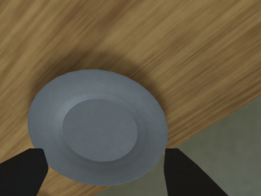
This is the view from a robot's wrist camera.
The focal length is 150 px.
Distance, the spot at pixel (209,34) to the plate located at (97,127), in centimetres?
16.9 centimetres.
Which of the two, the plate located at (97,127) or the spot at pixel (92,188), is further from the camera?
The spot at pixel (92,188).
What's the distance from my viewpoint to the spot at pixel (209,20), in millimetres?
154 millimetres.
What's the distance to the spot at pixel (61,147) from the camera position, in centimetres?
21.0 centimetres.
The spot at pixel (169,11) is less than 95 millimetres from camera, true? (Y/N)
N.
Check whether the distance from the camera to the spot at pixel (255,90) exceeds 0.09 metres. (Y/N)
Y.
